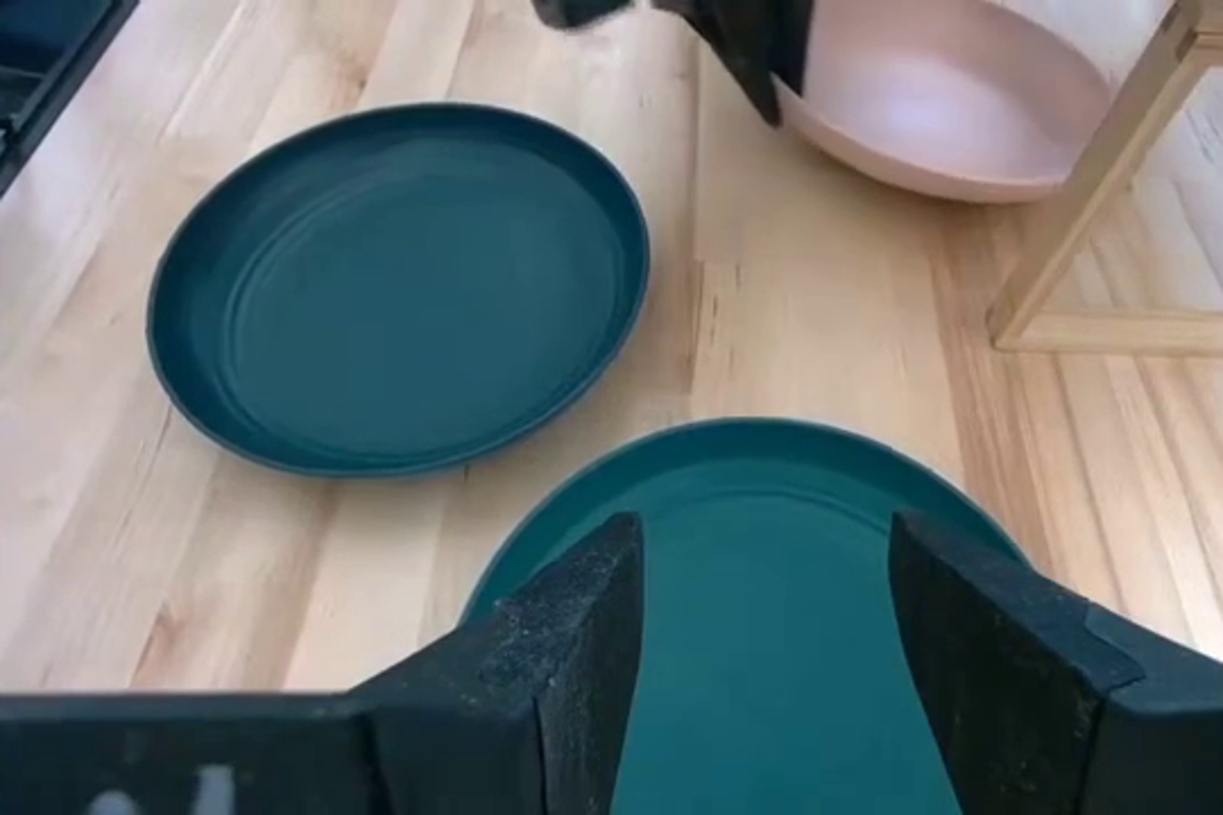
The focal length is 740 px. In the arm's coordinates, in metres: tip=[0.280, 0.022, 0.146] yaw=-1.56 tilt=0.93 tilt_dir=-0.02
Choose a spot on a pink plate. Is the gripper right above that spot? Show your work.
Pink plate: at (947, 91)
Where the gripper would land: (721, 727)
Gap right in the picture ≈ 0.132 m
Gap up in the picture ≈ 0.336 m
Picture right, in the arm's axes = (cos(yaw), sin(yaw)) = (cos(-1.56), sin(-1.56)) = (0.011, -1.000)
Picture up, in the arm's axes = (-sin(yaw), cos(yaw)) = (1.000, 0.011)
Move = gap right × picture right + gap up × picture up = 0.132 × (0.011, -1.000) + 0.336 × (1.000, 0.011) = (0.337, -0.128) m
Goal = tip + move = (0.280, 0.022) + (0.337, -0.128) = (0.617, -0.106) m
Length of the move = √(0.337² + (-0.128)²) = 0.360 m
Lined up (within 0.02 m)? 0.360 ≥ 0.02, so no
